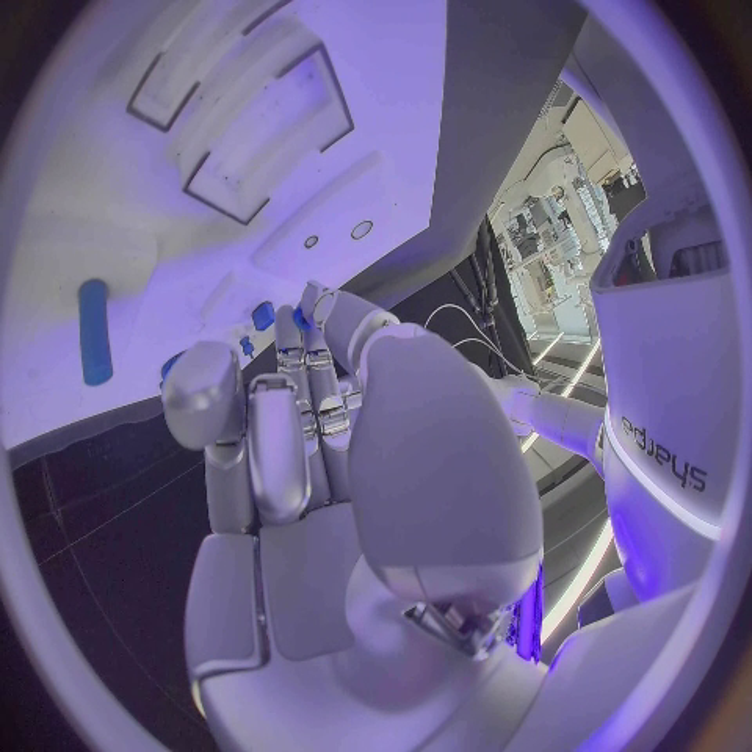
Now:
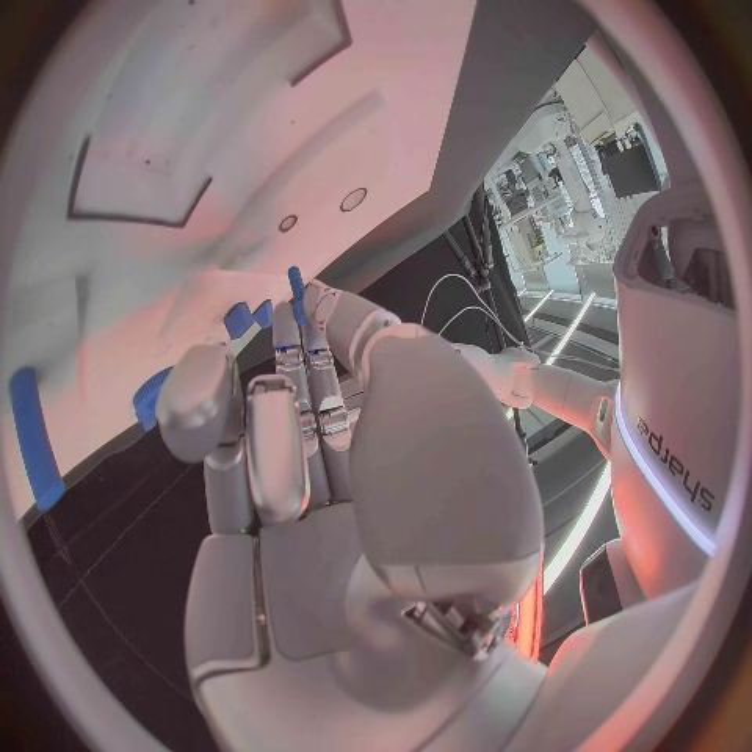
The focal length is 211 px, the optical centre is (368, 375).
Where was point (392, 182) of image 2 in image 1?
[394, 218]
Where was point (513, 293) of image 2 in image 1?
[520, 332]
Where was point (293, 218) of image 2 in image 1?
[315, 238]
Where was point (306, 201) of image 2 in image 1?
[325, 226]
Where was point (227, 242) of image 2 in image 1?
[266, 247]
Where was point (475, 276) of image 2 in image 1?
[480, 312]
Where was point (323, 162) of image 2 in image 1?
[339, 198]
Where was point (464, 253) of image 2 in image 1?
[470, 290]
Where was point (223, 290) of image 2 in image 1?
[255, 287]
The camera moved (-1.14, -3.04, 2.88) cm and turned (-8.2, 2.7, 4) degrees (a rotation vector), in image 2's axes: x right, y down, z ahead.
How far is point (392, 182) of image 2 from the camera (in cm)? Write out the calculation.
Match in image 1: (394, 218)
Lens distortion: too large to triangulate
Depth by eye ≈ 14.4 cm
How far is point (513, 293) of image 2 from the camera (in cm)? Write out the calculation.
Match in image 1: (520, 332)
Lens distortion: too large to triangulate
Depth by eye ≈ 120.7 cm
